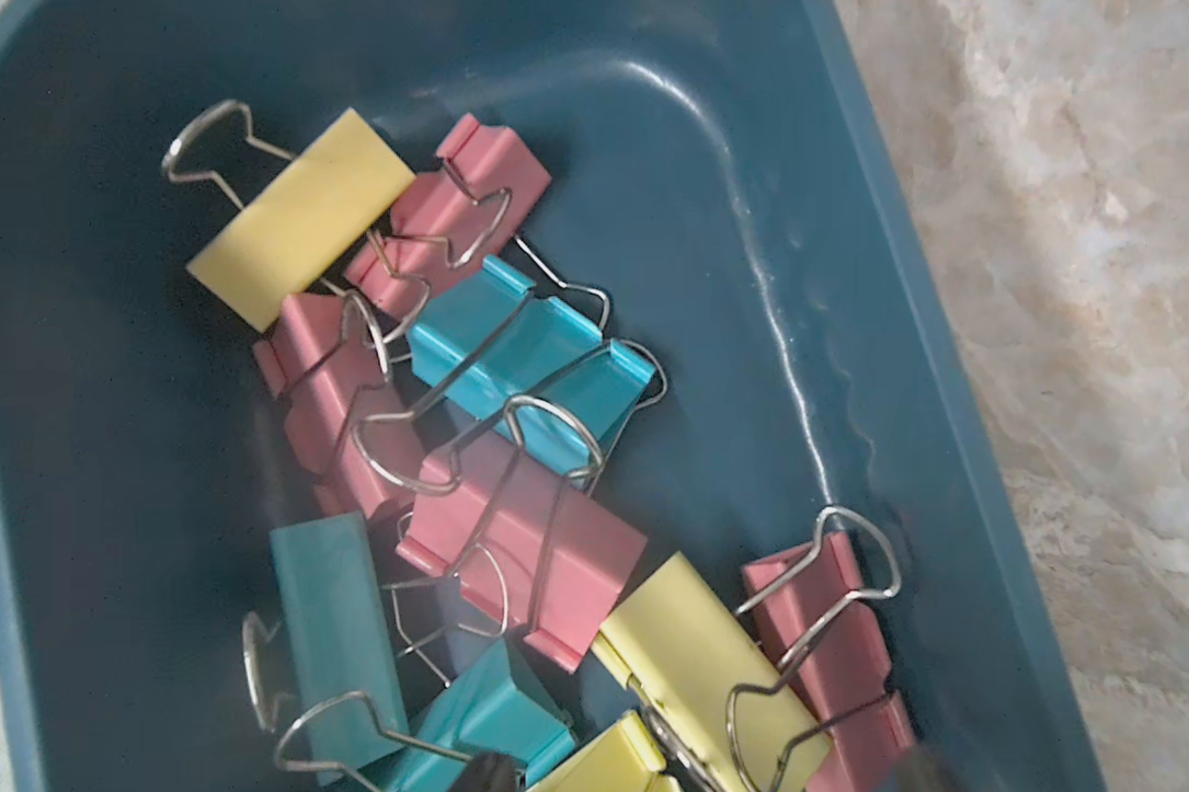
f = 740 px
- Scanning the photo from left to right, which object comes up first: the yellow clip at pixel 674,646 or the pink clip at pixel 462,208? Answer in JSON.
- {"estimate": "the pink clip"}
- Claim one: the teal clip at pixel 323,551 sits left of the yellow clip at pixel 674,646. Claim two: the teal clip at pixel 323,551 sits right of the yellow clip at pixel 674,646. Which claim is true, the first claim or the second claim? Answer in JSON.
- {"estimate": "the first claim"}
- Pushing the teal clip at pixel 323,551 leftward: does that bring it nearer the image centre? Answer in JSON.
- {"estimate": "no"}
